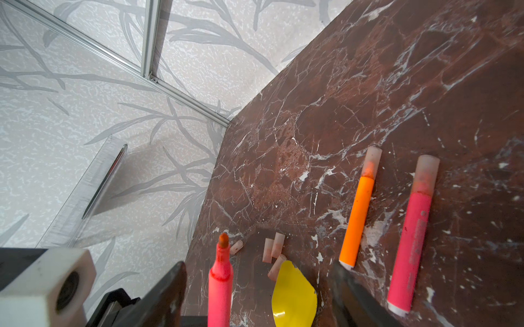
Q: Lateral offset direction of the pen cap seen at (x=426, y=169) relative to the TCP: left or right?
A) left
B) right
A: B
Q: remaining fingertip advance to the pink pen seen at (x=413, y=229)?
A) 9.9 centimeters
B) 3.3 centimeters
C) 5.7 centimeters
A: C
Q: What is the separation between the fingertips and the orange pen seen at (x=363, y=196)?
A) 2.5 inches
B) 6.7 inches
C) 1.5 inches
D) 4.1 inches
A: B
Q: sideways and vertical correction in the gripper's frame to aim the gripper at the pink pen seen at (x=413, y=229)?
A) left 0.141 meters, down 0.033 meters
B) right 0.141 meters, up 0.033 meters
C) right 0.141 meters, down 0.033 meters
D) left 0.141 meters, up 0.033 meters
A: C
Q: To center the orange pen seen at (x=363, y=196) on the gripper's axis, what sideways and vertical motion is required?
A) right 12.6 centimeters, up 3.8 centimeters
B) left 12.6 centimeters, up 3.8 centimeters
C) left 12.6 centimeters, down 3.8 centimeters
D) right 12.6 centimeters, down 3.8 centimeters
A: D
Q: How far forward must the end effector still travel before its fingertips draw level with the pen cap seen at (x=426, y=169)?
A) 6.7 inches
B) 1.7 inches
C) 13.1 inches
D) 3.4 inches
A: D
